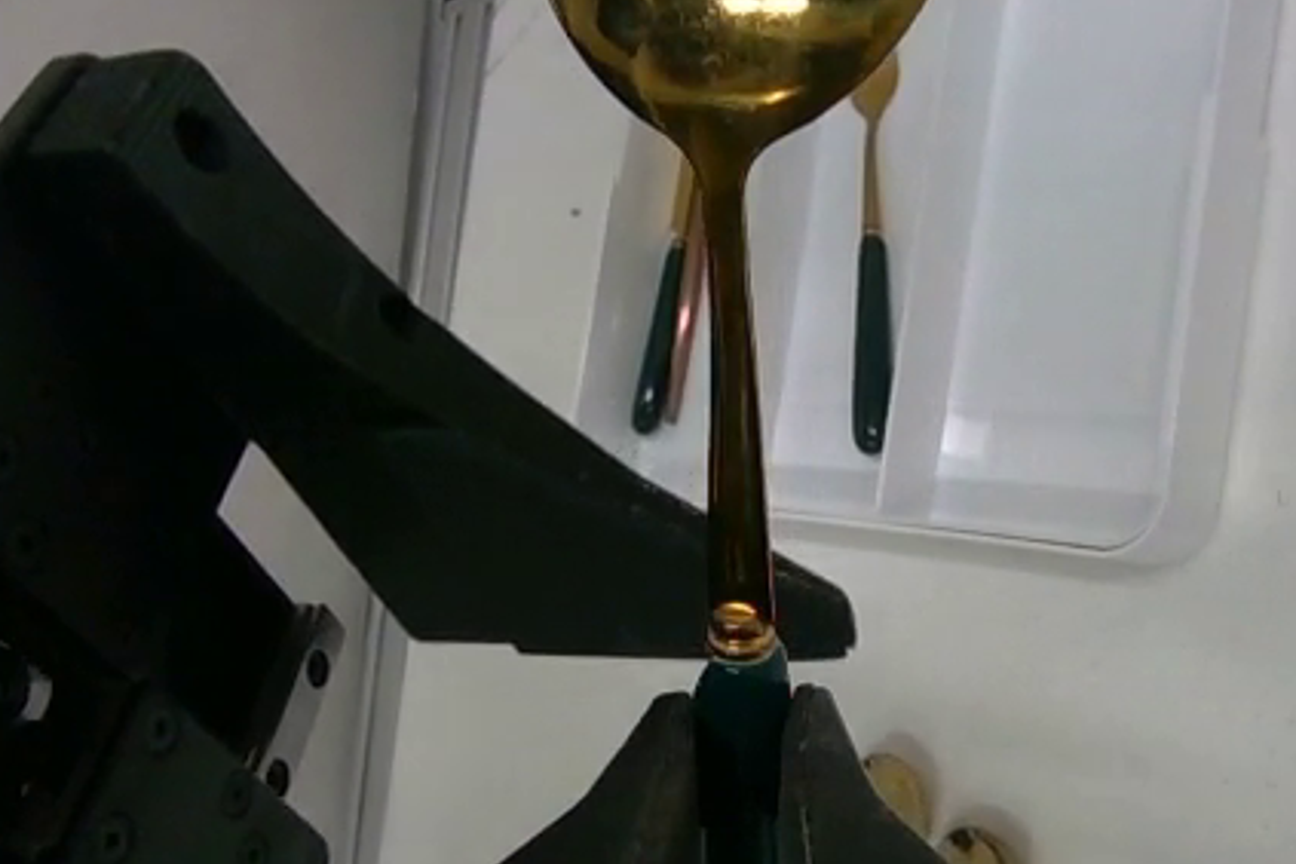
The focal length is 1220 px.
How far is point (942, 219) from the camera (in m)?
0.442
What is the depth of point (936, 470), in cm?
43.7
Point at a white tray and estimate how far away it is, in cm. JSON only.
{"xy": [1076, 121], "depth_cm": 41.4}
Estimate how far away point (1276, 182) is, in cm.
37.0
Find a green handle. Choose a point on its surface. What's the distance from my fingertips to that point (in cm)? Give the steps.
Where the fingertips would meet: at (750, 717), depth ≈ 14.9 cm
Green handle: at (871, 268), depth ≈ 45.6 cm
Ahead = object depth - fingertip depth = 45.6 - 14.9 = 30.7 cm
Right of the fingertips ≈ 3.5 cm
Down from the fingertips ≈ -12.9 cm
Distance = √(ahead² + right² + down²) = √(30.7² + 3.5² + (-12.9)²) = 33.5 cm
